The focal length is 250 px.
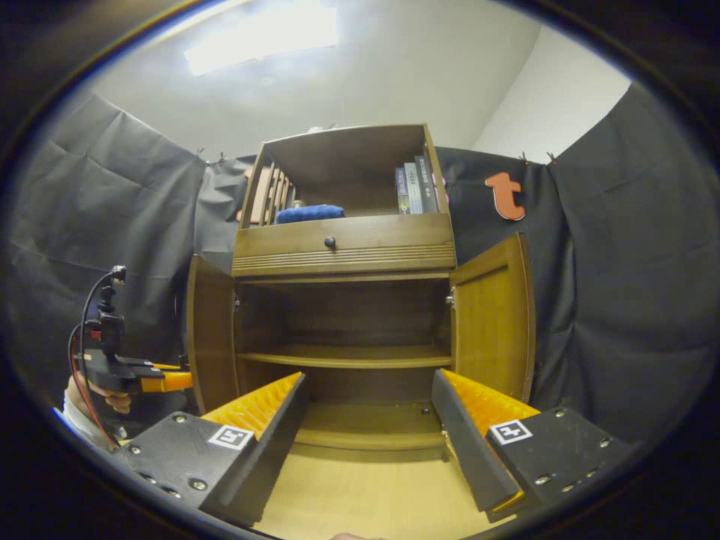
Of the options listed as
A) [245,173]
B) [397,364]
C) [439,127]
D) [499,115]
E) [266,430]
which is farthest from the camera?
[439,127]

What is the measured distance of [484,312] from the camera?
13.26 inches

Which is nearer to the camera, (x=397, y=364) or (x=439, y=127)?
(x=397, y=364)

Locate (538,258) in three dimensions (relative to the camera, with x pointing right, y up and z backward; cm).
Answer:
(78.7, 6.4, -85.4)

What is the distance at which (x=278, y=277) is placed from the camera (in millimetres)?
553

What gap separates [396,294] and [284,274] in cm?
47.6

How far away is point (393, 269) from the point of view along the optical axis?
519 mm

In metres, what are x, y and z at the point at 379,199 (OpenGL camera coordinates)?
(0.082, 0.353, -1.009)

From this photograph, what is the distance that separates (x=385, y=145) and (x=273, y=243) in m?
0.602

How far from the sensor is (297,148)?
0.804 m

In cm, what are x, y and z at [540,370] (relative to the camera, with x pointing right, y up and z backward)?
(76.7, -48.1, -72.8)

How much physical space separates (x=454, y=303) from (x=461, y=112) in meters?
2.698

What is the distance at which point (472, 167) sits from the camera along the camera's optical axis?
1052mm

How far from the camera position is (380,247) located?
1.745ft

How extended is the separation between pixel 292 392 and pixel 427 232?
0.490 meters

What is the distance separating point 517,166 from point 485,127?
1717 millimetres

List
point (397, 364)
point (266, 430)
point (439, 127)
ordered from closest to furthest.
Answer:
point (266, 430)
point (397, 364)
point (439, 127)

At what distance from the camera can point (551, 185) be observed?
0.957m

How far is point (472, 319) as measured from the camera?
15.30 inches

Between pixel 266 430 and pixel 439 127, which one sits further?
pixel 439 127

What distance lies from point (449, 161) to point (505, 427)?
4.255 ft

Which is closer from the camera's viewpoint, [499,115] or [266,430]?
[266,430]

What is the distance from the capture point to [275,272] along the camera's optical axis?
1.782 feet
